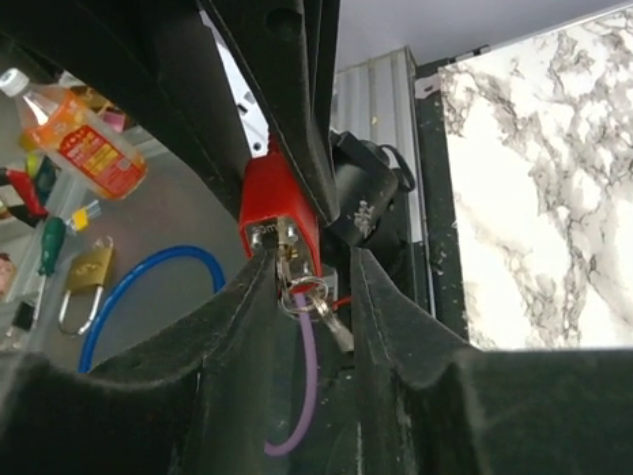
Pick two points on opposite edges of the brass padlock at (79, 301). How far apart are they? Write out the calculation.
True span ≈ 11.4 cm
Edges: (68, 335), (98, 245)
Apparent span = sqrt((98 - 68)^2 + (335 - 245)^2) = 95 px
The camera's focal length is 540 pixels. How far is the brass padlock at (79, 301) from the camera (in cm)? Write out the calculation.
Depth = focal length * true span / apparent span = 540 * 11.4 / 95 = 64.8 cm
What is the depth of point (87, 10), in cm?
10.7
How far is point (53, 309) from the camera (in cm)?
65.6
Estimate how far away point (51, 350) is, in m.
0.618
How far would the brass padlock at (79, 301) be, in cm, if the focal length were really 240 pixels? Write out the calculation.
Depth = focal length * true span / apparent span = 240 * 11.4 / 95 = 28.8 cm
